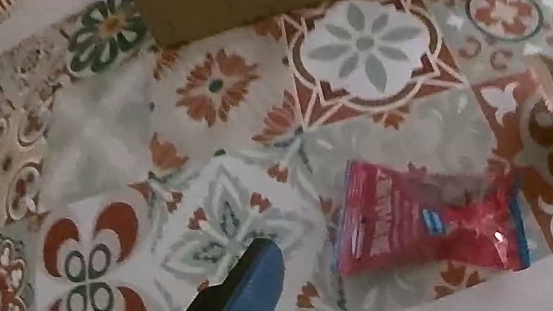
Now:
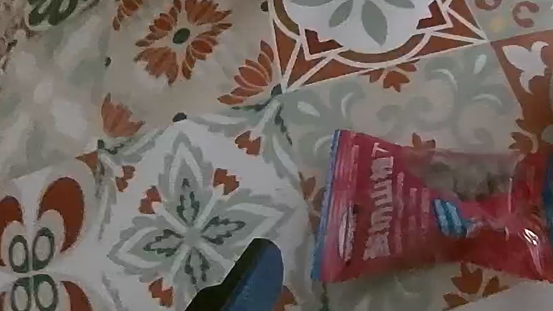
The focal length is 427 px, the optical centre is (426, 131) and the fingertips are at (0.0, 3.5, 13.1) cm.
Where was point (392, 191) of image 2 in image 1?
[391, 204]
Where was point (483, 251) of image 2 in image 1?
[463, 249]
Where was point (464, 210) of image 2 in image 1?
[445, 216]
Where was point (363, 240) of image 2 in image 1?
[370, 243]
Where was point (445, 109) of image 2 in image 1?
[434, 141]
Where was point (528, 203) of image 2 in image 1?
[499, 212]
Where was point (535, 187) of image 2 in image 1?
[505, 200]
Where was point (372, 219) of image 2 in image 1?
[377, 226]
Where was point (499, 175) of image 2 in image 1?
[474, 191]
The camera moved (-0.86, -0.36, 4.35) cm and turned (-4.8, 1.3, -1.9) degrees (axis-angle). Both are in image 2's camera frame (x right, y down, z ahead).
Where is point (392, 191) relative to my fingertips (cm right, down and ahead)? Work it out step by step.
Same point in image 1: (391, 204)
Lens distortion: small
Corrected for the turn = (391, 204) rotated by (4.8, -1.3, 1.9) degrees = (380, 166)
Shift in y = 166 - 191 = -25 px
Pixels from centre = 166 - 131 = 35 px
Depth = (focal length * move down - pixels from centre * move ahead) / shift = (427 * (-0.36) - 35 * 4.35) / (-25) = (-153.72 - 152.25) / (-25) = -305.97 / (-25) = 12.2 cm
Right of the camera = (x - centre x) * depth / focal length = (392 - 426) * 12.2 / 427 = -1.0 cm
Down from the camera = (y - centre y) * depth / focal length = (191 - 131) * 12.2 / 427 = 1.7 cm
From the fingertips = (right, down, depth) - fingertips = (-1.0, 1.7, 12.2) - (0.0, 3.5, 13.1) = (-1.0, -1.8, -0.9) cm
Would closing now pinch that exact spot? no
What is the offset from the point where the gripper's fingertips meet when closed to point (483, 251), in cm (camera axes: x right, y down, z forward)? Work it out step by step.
Same point in image 1: (463, 249)
Lens distortion: small
Corrected for the turn = (463, 249) rotated by (4.8, -1.3, 1.9) degrees = (449, 212)
Shift in y = 212 - 251 = -39 px
Pixels from centre = 212 - 131 = 81 px
Depth = (focal length * move down - pixels from centre * move ahead) / shift = (427 * (-0.36) - 81 * 4.35) / (-39) = (-153.72 - 352.35) / (-39) = -506.07 / (-39) = 13.0 cm
Right of the camera ~ 1.8 cm
Down from the camera ~ 3.8 cm
From the fingertips = (right, down, depth) - fingertips = (1.8, 3.8, 13.0) - (0.0, 3.5, 13.1) = (1.8, 0.3, -0.1) cm
Would closing now pinch that exact spot? yes
